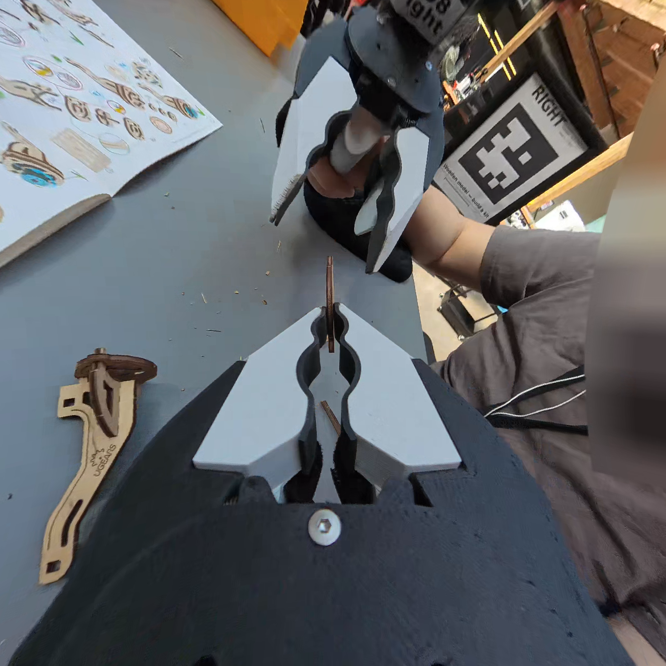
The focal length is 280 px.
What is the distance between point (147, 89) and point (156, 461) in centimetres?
28.5

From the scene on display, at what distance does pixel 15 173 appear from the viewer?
129 millimetres

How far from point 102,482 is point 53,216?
0.405 feet

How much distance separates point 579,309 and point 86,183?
0.476 m

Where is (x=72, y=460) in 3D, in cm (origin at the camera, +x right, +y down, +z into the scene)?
(-10.7, 5.2, 11.4)

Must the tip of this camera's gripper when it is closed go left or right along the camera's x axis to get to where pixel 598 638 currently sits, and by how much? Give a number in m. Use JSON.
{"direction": "right", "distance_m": 0.040}

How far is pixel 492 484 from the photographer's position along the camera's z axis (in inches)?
2.37

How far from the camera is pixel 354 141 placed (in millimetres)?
201

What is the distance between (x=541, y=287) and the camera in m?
0.386

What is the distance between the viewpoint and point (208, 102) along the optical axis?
0.263 m

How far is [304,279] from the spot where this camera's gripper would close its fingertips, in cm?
11.1

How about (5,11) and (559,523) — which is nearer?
(5,11)

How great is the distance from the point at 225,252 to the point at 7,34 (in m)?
0.157

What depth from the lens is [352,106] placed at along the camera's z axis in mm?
158

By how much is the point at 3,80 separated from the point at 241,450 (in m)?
0.235

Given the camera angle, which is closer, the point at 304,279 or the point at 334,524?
the point at 334,524

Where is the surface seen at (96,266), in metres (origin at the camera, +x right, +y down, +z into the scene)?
(-0.125, -0.035, 0.148)

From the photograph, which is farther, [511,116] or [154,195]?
[511,116]

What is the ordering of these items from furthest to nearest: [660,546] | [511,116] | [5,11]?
1. [511,116]
2. [660,546]
3. [5,11]

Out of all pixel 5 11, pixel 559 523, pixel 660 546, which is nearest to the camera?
pixel 5 11

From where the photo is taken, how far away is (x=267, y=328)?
0.206 m

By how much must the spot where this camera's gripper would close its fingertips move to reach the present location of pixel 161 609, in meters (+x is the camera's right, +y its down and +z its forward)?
(-0.025, 0.055, -0.111)

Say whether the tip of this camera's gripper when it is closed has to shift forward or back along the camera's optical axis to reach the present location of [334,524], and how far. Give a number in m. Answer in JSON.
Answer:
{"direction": "back", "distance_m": 0.101}

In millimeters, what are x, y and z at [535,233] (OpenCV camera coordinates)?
(284, -140, 393)

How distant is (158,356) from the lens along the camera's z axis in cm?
15.0

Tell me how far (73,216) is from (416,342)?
1.061 feet

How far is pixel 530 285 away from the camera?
0.391 meters
